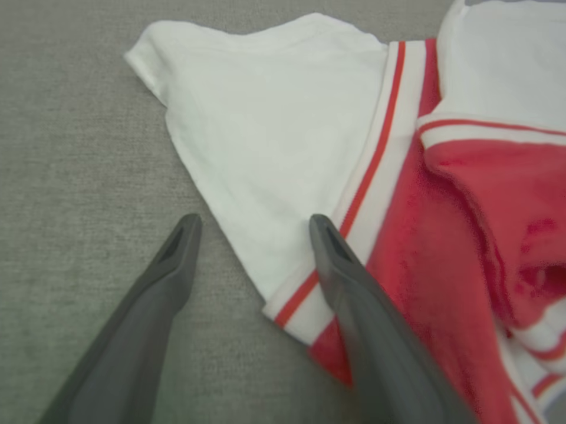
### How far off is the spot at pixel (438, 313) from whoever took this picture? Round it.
9 centimeters

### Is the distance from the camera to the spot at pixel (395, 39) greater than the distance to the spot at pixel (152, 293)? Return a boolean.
true

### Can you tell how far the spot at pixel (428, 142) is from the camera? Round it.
12 centimeters

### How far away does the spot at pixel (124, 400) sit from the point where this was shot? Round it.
5 centimeters

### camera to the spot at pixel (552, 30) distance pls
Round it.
17 centimeters

